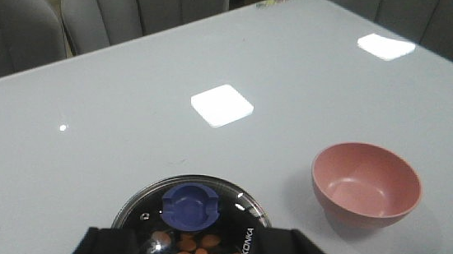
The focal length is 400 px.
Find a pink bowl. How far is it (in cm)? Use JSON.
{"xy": [366, 185], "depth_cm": 56.9}
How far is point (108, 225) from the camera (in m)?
0.542
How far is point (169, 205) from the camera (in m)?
0.392
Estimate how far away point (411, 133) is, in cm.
66.9
